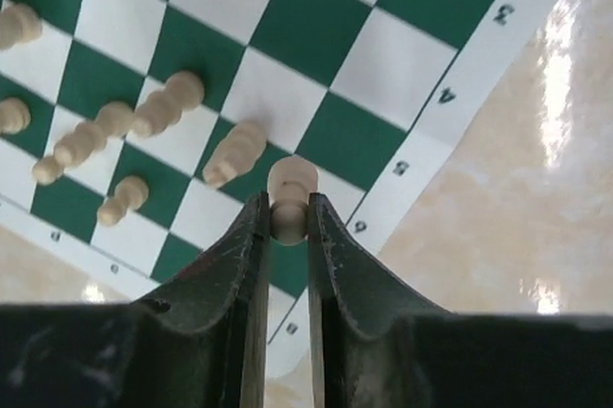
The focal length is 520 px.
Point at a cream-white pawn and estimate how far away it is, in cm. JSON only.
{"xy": [132, 192], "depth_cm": 25.0}
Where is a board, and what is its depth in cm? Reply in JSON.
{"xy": [388, 1], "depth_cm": 19.6}
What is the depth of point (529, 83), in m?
0.197
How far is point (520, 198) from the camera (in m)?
0.217
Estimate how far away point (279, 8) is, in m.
0.205
